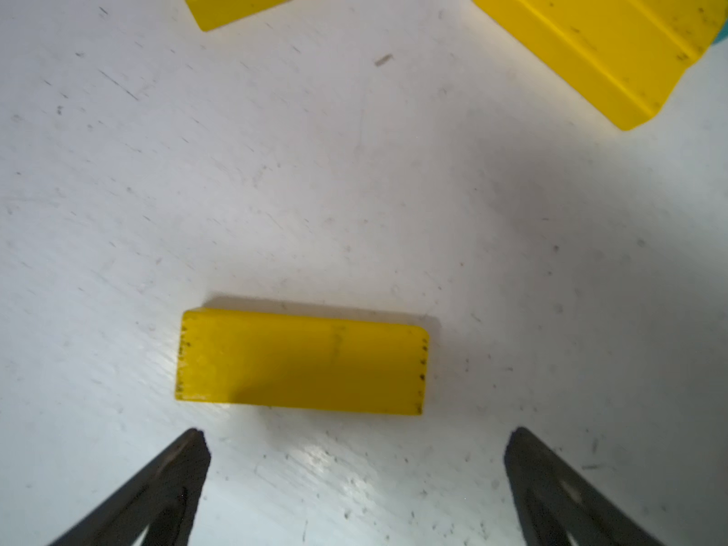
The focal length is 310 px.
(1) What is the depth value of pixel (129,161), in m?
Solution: 0.116 m.
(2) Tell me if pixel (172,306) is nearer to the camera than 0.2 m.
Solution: Yes.
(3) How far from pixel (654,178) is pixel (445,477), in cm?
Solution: 15.6 cm.
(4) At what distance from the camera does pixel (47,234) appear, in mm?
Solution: 112 mm.
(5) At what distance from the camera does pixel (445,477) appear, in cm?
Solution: 13.2 cm.
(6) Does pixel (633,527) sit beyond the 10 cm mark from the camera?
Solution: No.
